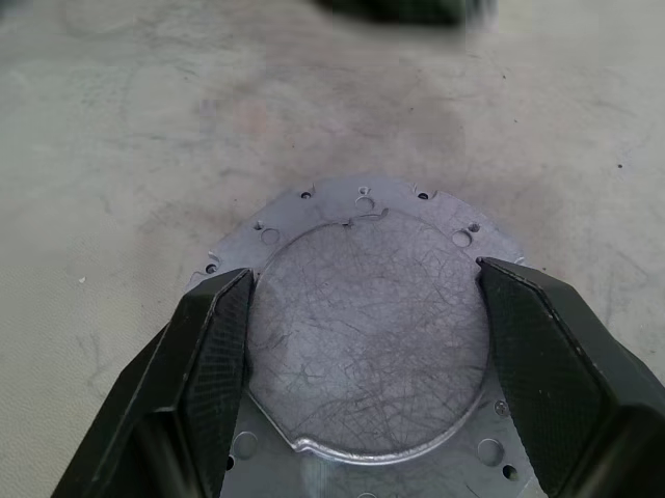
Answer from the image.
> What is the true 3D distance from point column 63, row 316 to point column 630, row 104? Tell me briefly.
Just about 20.3 centimeters.
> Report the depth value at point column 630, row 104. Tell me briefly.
Roughly 14.7 centimeters.
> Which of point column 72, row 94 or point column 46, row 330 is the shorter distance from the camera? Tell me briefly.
I'd say point column 46, row 330.
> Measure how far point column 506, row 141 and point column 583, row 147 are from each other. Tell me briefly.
Just about 2.6 centimeters.
